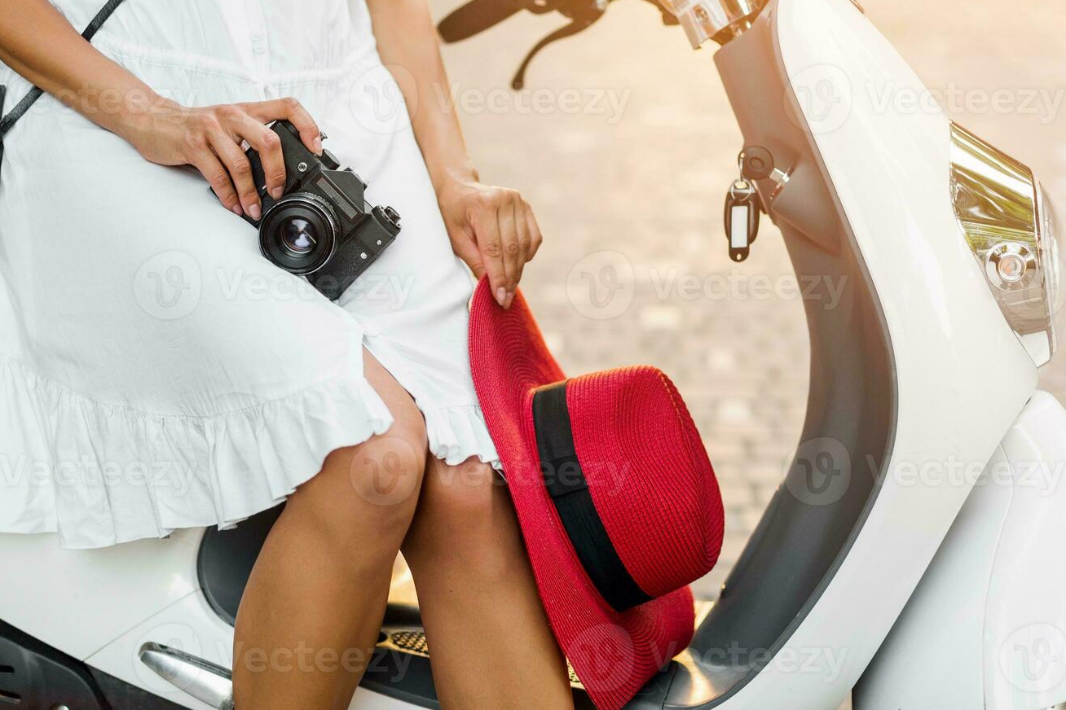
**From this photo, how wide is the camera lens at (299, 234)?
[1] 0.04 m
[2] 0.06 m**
[2]

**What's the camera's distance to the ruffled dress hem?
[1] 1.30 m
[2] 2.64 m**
[1]

